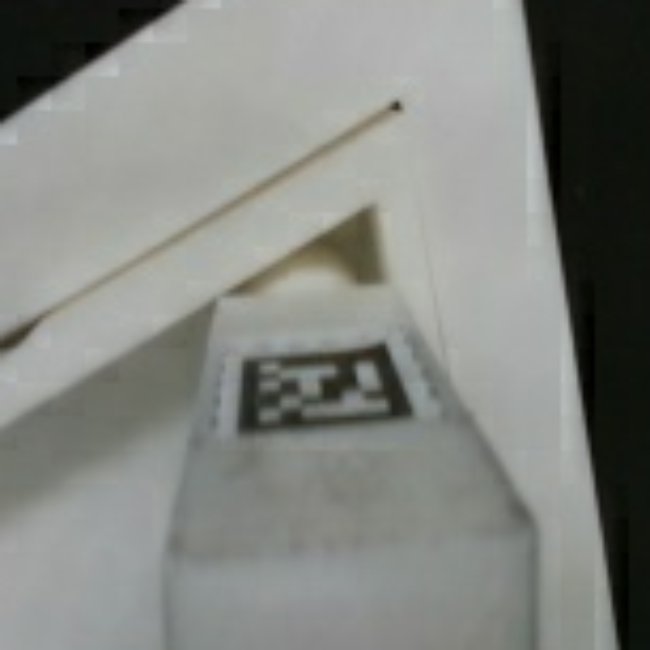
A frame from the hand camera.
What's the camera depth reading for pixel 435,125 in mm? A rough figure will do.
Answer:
112
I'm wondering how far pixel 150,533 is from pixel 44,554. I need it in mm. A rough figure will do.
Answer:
25
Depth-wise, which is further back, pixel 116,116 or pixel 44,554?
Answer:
pixel 44,554
